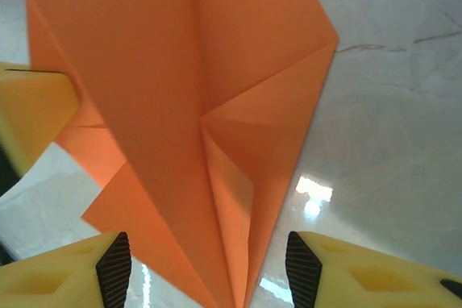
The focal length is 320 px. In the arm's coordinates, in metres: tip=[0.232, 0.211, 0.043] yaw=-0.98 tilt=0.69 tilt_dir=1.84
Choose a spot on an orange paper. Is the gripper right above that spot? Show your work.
Orange paper: at (194, 42)
Spot straight below the gripper: (262, 204)
Gap right in the image ≈ -0.029 m
Gap up in the image ≈ 0.059 m
Image right, in the arm's axes = (cos(yaw), sin(yaw)) = (cos(-0.98), sin(-0.98)) = (0.557, -0.830)
Image up, in the arm's axes = (-sin(yaw), cos(yaw)) = (0.830, 0.557)
Move = gap right × image right + gap up × image up = -0.029 × (0.557, -0.830) + 0.059 × (0.830, 0.557) = (0.033, 0.057) m
Goal = tip + move = (0.232, 0.211) + (0.033, 0.057) = (0.265, 0.268) m
Distance to move = √(0.033² + 0.057²) = 0.066 m
Lined up (within 0.02 m)? 0.066 ≥ 0.02, so no
